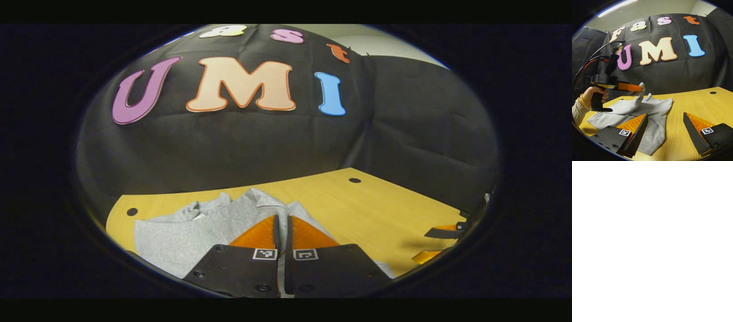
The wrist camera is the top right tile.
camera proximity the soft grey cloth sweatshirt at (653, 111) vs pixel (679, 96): the soft grey cloth sweatshirt at (653, 111)
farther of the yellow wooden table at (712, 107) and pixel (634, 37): pixel (634, 37)
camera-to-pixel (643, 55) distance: 69.5 cm
